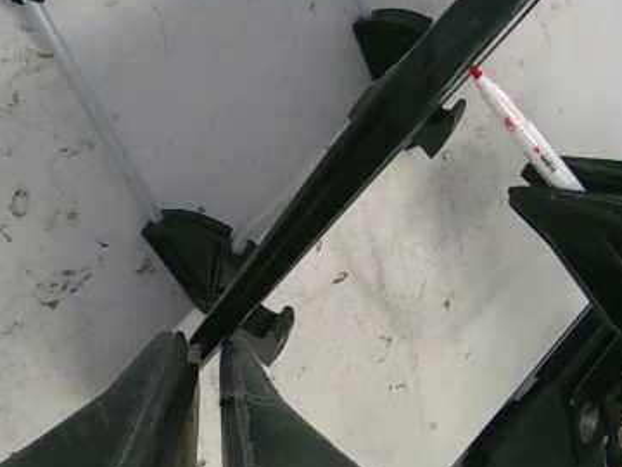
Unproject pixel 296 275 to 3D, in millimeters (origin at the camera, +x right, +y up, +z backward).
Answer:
(-7, -19, -334)

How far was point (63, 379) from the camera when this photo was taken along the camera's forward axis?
24.9 centimetres

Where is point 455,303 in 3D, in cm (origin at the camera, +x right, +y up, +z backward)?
(8.1, -4.0, -43.6)

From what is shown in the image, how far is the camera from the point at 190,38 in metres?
0.280

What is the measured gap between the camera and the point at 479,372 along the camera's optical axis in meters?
0.463

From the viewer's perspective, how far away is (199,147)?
0.942 feet

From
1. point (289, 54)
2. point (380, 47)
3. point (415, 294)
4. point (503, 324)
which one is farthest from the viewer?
point (503, 324)

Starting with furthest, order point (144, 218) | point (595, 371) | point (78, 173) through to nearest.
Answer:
point (595, 371)
point (144, 218)
point (78, 173)

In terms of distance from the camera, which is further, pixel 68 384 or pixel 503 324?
pixel 503 324

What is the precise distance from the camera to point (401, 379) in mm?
401

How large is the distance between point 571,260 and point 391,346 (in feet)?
0.327

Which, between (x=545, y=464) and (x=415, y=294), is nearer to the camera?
(x=415, y=294)

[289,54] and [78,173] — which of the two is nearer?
[78,173]

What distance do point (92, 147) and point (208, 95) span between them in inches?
2.22

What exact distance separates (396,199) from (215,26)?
140 millimetres

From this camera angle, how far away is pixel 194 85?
283mm

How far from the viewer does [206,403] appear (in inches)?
11.87

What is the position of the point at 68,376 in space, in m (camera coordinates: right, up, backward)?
(-0.085, -0.050, -0.251)

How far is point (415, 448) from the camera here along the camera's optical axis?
0.418m

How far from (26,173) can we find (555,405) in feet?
1.382

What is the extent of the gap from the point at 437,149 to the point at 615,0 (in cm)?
26.6

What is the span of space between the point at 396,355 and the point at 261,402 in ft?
0.984

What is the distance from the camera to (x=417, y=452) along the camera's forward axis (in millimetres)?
419
